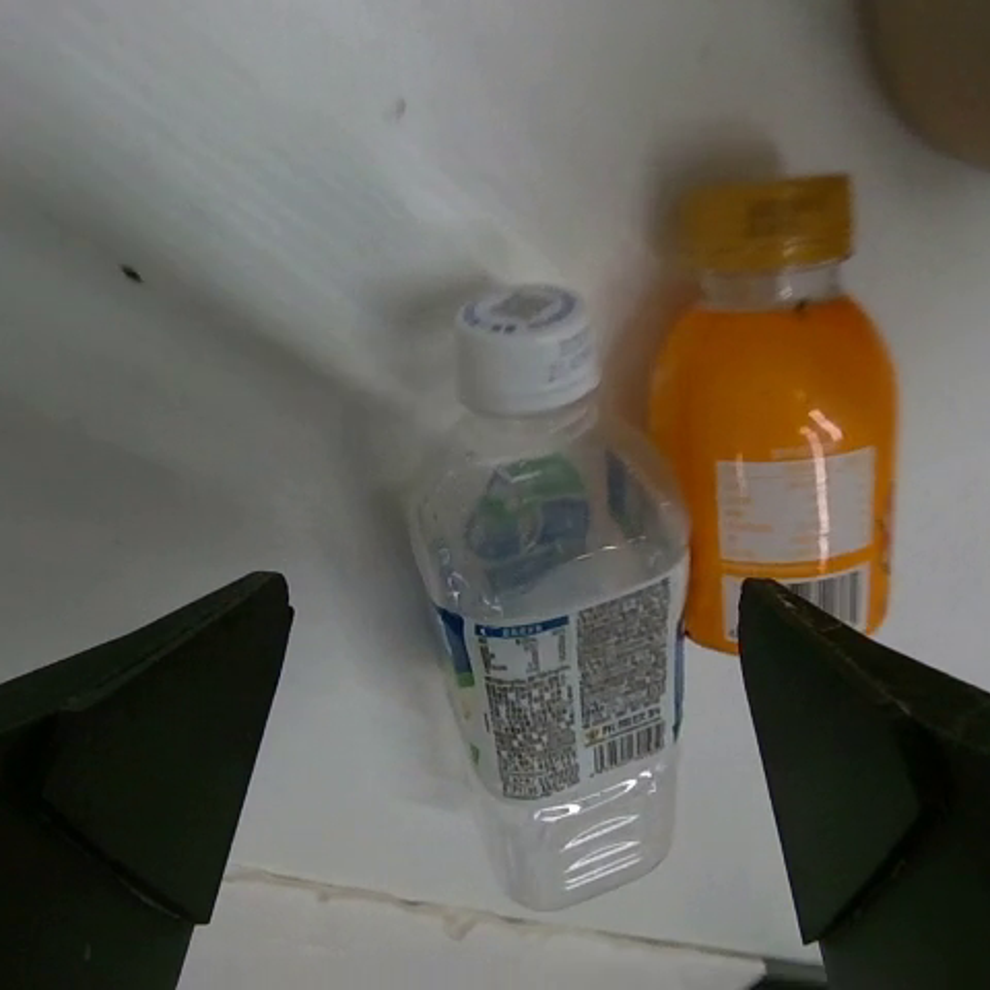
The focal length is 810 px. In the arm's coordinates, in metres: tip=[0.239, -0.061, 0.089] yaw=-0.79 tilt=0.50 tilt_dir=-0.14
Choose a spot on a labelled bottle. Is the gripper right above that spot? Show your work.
Labelled bottle: pixel (549, 526)
Where the gripper would land: (397, 409)
Error right in the picture ≈ 0.020 m
Error up in the picture ≈ -0.007 m
Picture right, in the arm's axes = (cos(yaw), sin(yaw)) = (cos(-0.79), sin(-0.79)) = (0.704, -0.710)
Picture up, in the arm's axes = (-sin(yaw), cos(yaw)) = (0.710, 0.704)
Move = error right × picture right + error up × picture up = 0.020 × (0.704, -0.710) + (-0.007) × (0.710, 0.704) = (0.009, -0.019) m
Goal = tip + move = (0.239, -0.061) + (0.009, -0.019) = (0.248, -0.080) m
Length of the move = √(0.009² + (-0.019)²) = 0.021 m
Lined up (within 0.02 m)? 0.021 ≥ 0.02, so no
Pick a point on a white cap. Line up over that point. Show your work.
White cap: pixel (526, 349)
Where the gripper would land: (397, 409)
Error right in the picture ≈ 0.019 m
Error up in the picture ≈ 0.030 m
Picture right, in the arm's axes = (cos(yaw), sin(yaw)) = (cos(-0.79), sin(-0.79)) = (0.704, -0.710)
Picture up, in the arm's axes = (-sin(yaw), cos(yaw)) = (0.710, 0.704)
Move = error right × picture right + error up × picture up = 0.019 × (0.704, -0.710) + 0.030 × (0.710, 0.704) = (0.035, 0.008) m
Goal = tip + move = (0.239, -0.061) + (0.035, 0.008) = (0.274, -0.053) m
Length of the move = √(0.035² + 0.008²) = 0.036 m
Lined up before moving (within 0.02 m)? 0.036 ≥ 0.02, so no
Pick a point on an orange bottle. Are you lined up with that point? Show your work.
Orange bottle: pixel (774, 380)
Where the gripper would land: (397, 409)
Error right in the picture ≈ 0.078 m
Error up in the picture ≈ 0.016 m
Picture right, in the arm's axes = (cos(yaw), sin(yaw)) = (cos(-0.79), sin(-0.79)) = (0.704, -0.710)
Picture up, in the arm's axes = (-sin(yaw), cos(yaw)) = (0.710, 0.704)
Move = error right × picture right + error up × picture up = 0.078 × (0.704, -0.710) + 0.016 × (0.710, 0.704) = (0.066, -0.044) m
Goal = tip + move = (0.239, -0.061) + (0.066, -0.044) = (0.305, -0.105) m
Length of the move = √(0.066² + (-0.044)²) = 0.079 m
Lined up (within 0.02 m)? 0.079 ≥ 0.02, so no
